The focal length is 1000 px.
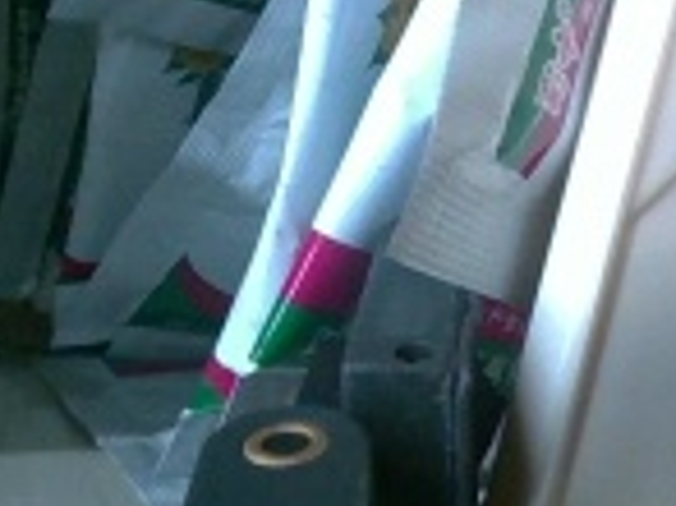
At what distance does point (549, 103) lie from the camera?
0.079 metres

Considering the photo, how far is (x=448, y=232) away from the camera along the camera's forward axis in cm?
8.1

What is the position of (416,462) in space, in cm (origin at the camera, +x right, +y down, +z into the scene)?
(0.6, 1.5, 7.3)

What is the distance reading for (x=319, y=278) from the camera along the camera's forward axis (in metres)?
0.084

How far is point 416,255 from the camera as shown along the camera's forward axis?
0.081 metres

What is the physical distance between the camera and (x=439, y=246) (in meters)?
0.081

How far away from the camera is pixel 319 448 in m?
0.069

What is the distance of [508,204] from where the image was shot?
8.1 cm

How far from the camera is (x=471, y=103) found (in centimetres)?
7.9

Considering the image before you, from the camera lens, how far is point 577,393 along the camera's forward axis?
75mm
